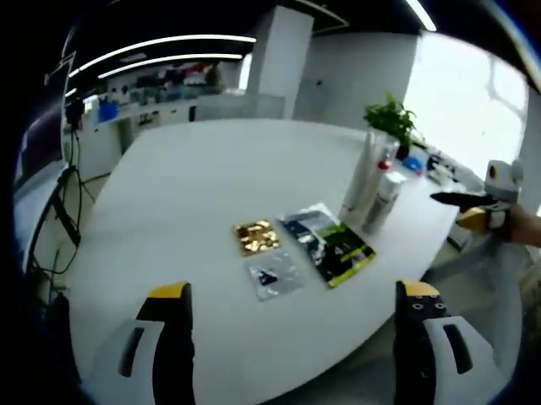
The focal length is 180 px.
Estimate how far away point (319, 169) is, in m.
0.53
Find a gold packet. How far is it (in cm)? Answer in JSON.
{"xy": [256, 236], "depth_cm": 27.8}
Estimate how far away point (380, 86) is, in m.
1.82
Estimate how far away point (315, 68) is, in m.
2.54
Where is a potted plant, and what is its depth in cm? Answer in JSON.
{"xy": [390, 117], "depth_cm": 81.9}
